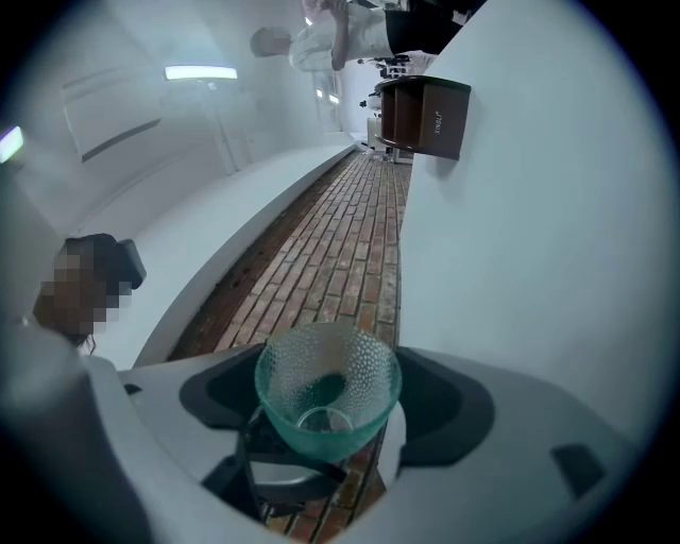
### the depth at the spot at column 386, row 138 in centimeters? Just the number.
21.9

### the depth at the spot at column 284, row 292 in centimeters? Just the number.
56.3

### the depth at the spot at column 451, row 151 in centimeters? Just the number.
14.7

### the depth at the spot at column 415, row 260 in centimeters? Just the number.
32.6

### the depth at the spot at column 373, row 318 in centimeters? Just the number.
47.1

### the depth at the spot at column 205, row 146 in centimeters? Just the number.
126.4

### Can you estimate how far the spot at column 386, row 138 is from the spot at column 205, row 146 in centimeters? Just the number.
227.2

